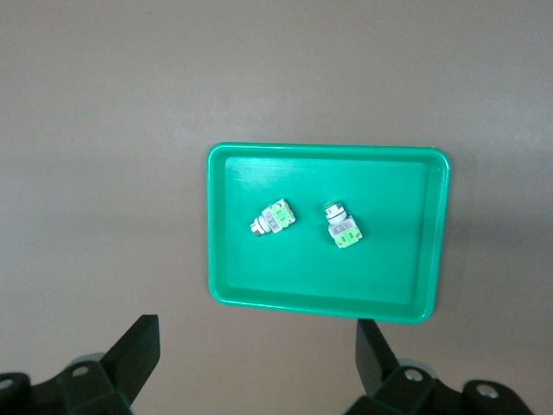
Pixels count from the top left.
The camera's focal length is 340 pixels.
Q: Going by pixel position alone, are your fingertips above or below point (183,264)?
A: Below.
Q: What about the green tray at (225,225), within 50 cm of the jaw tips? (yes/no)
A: Yes.
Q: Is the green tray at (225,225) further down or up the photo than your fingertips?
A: Up.
